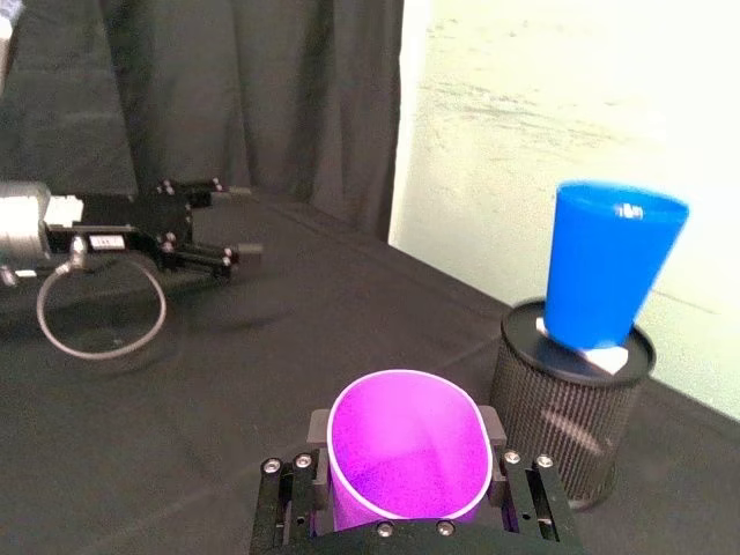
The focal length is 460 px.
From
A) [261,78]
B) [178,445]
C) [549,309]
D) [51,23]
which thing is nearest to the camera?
[549,309]

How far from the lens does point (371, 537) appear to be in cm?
10.3

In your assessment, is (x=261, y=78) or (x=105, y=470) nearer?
(x=105, y=470)

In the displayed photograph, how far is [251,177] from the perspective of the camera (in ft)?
2.819

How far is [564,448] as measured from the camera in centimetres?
25.4

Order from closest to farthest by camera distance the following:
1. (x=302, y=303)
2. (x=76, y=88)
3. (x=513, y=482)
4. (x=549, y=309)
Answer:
(x=513, y=482) < (x=549, y=309) < (x=302, y=303) < (x=76, y=88)

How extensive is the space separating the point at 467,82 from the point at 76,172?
66.1cm

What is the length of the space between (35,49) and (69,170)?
0.164m

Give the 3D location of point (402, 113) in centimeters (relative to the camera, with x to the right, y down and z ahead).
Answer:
(7.0, -34.0, 94.1)

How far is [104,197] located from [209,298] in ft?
0.508

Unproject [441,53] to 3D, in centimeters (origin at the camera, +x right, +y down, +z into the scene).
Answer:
(13.3, -41.6, 83.9)

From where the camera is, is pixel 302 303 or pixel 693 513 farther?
pixel 302 303

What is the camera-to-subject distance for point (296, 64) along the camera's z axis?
2.636ft

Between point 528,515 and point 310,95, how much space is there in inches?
33.23

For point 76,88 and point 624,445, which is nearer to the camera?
point 624,445

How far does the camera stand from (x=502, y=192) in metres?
0.812

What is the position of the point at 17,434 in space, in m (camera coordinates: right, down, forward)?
(-0.233, 0.103, 0.299)

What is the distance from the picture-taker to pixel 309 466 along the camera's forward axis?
0.449ft

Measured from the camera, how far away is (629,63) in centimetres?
60.4

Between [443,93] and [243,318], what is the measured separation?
2.053ft

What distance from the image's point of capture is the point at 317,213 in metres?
0.745

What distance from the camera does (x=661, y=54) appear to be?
0.575 meters

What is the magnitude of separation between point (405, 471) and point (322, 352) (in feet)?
0.794
